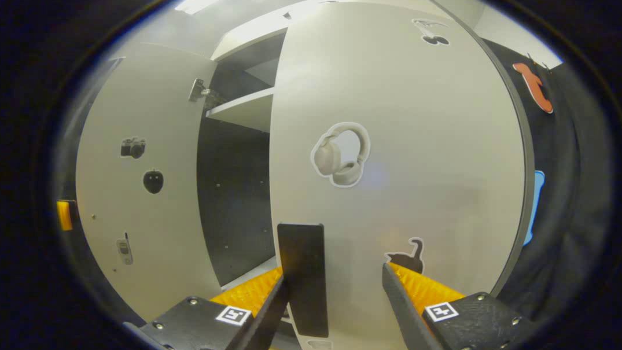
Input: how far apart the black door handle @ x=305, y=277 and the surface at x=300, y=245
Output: approx. 3.2 centimeters
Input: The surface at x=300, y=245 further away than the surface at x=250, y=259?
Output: no
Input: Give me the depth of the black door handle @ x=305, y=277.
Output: approx. 12.5 centimeters
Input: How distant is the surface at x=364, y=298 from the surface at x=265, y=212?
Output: approx. 44.5 centimeters
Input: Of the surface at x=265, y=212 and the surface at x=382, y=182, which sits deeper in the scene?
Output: the surface at x=265, y=212
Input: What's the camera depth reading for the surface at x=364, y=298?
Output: approx. 13.5 centimeters
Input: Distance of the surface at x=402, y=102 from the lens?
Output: approx. 13.7 centimeters
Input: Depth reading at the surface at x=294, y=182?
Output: approx. 16.3 centimeters
